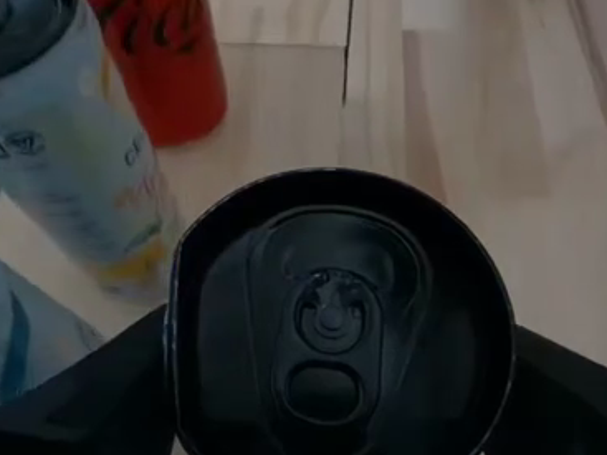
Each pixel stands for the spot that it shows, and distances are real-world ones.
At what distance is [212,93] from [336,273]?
236 mm

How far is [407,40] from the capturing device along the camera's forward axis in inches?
16.77

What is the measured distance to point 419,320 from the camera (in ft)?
0.26

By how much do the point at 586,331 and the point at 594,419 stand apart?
270 mm

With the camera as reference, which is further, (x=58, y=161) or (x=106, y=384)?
(x=58, y=161)

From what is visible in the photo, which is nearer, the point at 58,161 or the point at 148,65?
the point at 58,161

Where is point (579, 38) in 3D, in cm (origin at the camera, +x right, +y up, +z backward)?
(21.3, 14.6, -42.2)

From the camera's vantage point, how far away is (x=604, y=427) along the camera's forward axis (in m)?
0.07

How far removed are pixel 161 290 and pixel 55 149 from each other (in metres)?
0.12

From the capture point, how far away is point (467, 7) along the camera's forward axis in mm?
443

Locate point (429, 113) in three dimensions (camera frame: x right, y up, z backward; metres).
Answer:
(0.089, 0.081, -0.388)

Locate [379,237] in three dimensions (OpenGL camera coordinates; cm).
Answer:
(1.2, -0.2, -8.6)

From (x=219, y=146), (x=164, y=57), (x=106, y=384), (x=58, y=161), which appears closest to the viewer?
(x=106, y=384)

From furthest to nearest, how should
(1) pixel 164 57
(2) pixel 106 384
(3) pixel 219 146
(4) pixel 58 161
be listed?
(3) pixel 219 146
(1) pixel 164 57
(4) pixel 58 161
(2) pixel 106 384

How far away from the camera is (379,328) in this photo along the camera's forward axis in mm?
79

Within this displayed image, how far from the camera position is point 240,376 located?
3.14 inches

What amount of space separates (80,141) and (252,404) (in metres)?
0.12

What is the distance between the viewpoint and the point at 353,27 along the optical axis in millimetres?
434

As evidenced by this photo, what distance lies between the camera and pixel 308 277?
84 millimetres

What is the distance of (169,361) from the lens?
0.270 feet

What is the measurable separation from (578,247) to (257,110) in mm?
214

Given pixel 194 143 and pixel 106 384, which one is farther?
pixel 194 143

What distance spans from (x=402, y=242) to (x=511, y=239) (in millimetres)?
275
